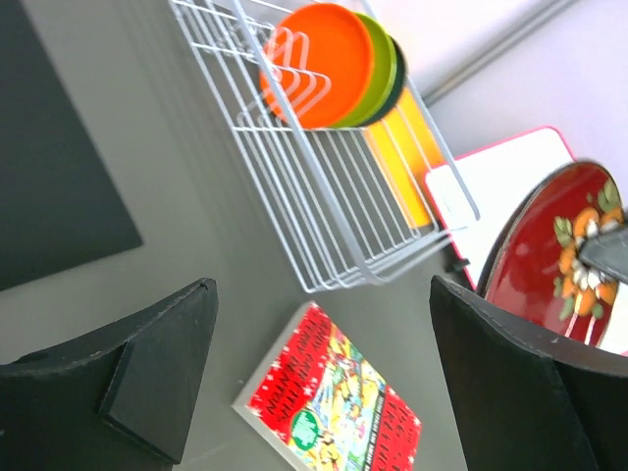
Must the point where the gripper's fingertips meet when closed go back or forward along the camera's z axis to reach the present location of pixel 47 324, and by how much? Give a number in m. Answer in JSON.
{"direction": "forward", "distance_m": 0.105}

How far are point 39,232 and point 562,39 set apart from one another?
91.6 centimetres

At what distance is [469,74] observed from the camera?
86.9 cm

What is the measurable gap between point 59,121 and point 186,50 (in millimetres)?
193

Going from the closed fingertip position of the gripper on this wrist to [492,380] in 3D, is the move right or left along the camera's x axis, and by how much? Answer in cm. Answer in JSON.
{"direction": "right", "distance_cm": 4.1}

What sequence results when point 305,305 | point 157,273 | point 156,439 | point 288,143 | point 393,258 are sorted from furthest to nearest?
point 393,258 → point 288,143 → point 305,305 → point 157,273 → point 156,439

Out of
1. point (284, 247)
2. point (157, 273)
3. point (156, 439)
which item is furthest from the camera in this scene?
point (284, 247)

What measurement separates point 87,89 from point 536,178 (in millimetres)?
703

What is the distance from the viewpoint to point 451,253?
0.681 meters

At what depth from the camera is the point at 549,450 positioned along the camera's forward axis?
0.231 ft

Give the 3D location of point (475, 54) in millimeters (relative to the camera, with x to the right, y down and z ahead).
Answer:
(346, -402, 839)

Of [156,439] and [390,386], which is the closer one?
[156,439]

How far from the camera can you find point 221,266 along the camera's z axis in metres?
0.363

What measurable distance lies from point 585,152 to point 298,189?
0.622 meters

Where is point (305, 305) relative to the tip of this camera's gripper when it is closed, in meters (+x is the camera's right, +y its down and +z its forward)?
(-0.015, 0.052, 0.245)

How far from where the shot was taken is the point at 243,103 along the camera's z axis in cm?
47.4

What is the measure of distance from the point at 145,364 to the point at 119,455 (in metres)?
0.019

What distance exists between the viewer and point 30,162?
0.283m

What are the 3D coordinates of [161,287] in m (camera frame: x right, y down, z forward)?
(-0.130, 0.043, 0.316)

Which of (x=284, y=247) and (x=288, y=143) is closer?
(x=284, y=247)

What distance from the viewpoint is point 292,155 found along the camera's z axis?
0.499 m

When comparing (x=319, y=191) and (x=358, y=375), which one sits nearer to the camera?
(x=358, y=375)

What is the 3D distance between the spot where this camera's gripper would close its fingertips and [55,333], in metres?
0.212

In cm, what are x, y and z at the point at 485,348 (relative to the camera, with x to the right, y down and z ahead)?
(4.2, 2.8, 9.6)

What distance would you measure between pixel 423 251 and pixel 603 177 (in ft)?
1.350

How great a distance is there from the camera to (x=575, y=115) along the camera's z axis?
0.746 meters

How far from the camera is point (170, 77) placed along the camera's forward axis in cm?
41.3
